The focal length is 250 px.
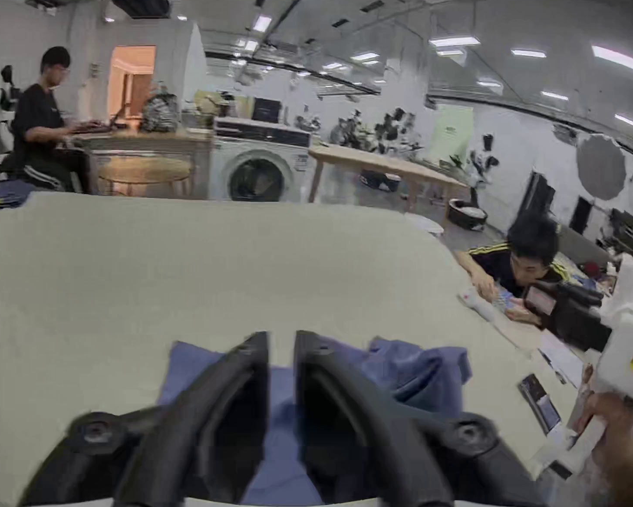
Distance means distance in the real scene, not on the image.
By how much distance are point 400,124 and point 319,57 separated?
5.486 metres

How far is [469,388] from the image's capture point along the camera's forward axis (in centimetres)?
39.7

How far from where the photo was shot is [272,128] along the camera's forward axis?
1.274 metres

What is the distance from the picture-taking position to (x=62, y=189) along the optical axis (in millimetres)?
804

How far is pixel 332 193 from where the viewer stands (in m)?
3.801

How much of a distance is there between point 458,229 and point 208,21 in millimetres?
8887

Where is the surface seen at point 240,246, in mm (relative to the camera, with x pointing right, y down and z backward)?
(-205, -18, -649)

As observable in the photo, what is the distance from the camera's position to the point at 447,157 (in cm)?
447.2

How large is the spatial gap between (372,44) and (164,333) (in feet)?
28.568

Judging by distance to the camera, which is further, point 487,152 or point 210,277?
point 487,152

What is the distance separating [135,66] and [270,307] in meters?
6.720

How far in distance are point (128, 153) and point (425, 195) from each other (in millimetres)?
4963

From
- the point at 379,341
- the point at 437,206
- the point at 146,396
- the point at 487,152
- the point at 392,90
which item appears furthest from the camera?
the point at 392,90

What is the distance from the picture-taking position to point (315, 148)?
160.7 centimetres

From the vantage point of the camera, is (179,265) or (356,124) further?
(356,124)

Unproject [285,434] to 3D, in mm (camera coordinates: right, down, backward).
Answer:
(-31, 248, -281)

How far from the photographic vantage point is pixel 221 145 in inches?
47.66

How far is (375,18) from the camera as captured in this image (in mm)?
5345

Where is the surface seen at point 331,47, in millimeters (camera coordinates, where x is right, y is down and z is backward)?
(819, -7167, -6696)

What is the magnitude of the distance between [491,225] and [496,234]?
183mm

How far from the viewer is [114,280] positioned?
39.4cm

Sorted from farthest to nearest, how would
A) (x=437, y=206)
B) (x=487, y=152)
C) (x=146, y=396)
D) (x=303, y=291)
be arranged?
1. (x=437, y=206)
2. (x=487, y=152)
3. (x=303, y=291)
4. (x=146, y=396)

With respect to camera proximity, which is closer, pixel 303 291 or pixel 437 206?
pixel 303 291
